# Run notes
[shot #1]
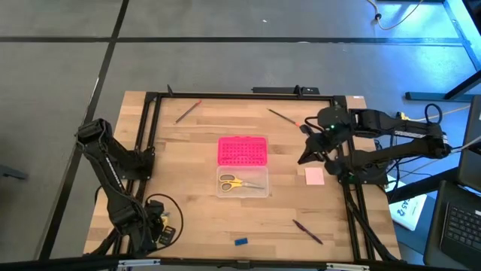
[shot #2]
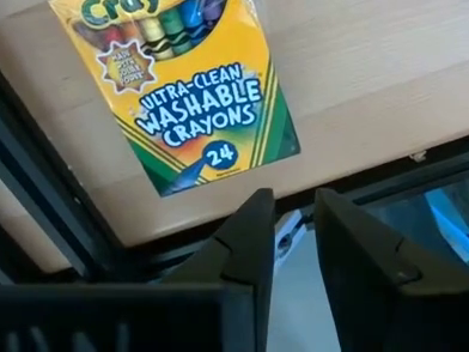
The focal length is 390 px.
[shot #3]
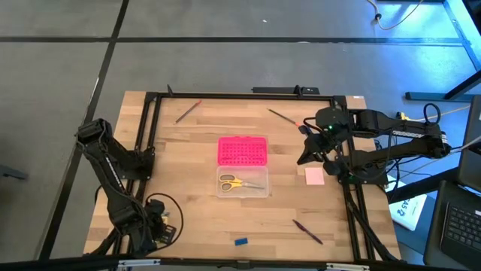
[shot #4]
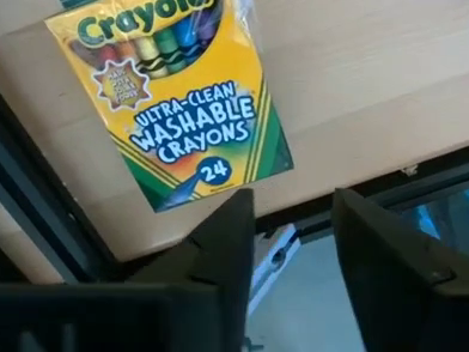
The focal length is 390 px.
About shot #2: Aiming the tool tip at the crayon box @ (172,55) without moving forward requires 4 centimeters to the left and 3 centimeters up.
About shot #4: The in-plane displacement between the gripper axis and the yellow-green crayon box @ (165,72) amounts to 4 centimeters to the left and 3 centimeters up.
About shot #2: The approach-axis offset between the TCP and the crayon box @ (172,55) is 6 centimeters.
